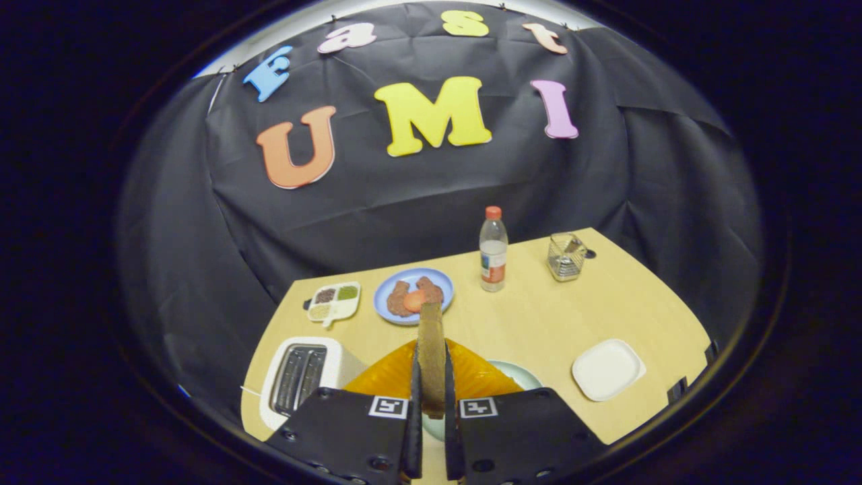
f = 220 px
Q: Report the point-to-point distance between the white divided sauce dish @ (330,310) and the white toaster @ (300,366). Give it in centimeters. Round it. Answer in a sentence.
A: Going straight from the white divided sauce dish @ (330,310) to the white toaster @ (300,366) covers 30 cm.
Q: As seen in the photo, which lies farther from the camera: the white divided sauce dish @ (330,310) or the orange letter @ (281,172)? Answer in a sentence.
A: In this photo, of the white divided sauce dish @ (330,310) and the orange letter @ (281,172), the more distant one is the orange letter.
